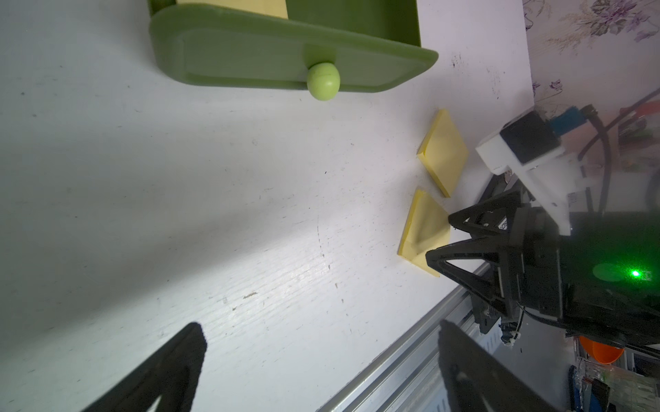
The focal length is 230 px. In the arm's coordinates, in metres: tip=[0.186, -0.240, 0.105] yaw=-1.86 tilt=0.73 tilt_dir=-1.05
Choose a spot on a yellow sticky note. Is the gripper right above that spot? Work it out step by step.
Yellow sticky note: at (427, 228)
Where the gripper would land: (260, 278)
Offset right in the image ~ 0.201 m
Offset up in the image ~ 0.030 m
Image right, in the arm's axes = (cos(yaw), sin(yaw)) = (cos(-1.86), sin(-1.86)) = (-0.285, -0.958)
Image up, in the arm's axes = (-sin(yaw), cos(yaw)) = (0.958, -0.285)
Move = offset right * image right + offset up * image up = 0.201 * (-0.285, -0.958) + 0.030 * (0.958, -0.285) = (-0.029, -0.201) m
Goal = tip + move = (0.186, -0.240) + (-0.029, -0.201) = (0.157, -0.441) m
Length of the move = sqrt((-0.029)**2 + (-0.201)**2) = 0.203 m
Lined up (within 0.02 m)? 0.203 >= 0.02, so no
